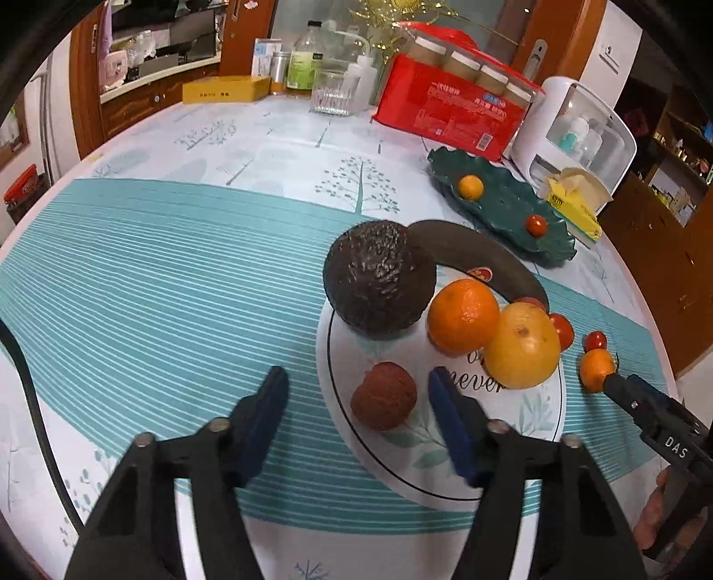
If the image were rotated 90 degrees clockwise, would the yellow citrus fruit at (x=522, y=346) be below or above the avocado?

Below

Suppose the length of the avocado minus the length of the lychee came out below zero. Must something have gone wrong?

Yes

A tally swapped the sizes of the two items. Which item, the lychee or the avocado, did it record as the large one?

The lychee

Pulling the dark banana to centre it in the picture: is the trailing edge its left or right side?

Right

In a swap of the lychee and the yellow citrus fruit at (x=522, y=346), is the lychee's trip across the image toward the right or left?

Right

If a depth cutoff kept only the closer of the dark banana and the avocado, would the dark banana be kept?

No

